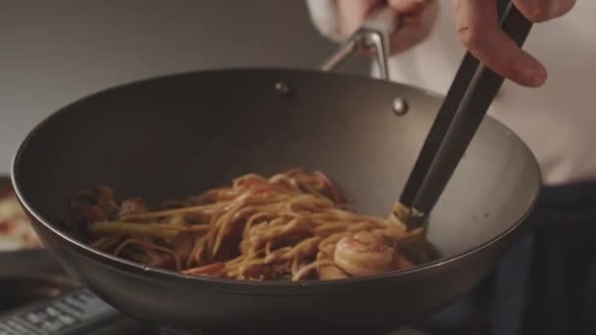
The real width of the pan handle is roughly 1.7 inches.
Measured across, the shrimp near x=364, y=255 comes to 1.4 inches.
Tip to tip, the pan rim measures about 10.4 inches.
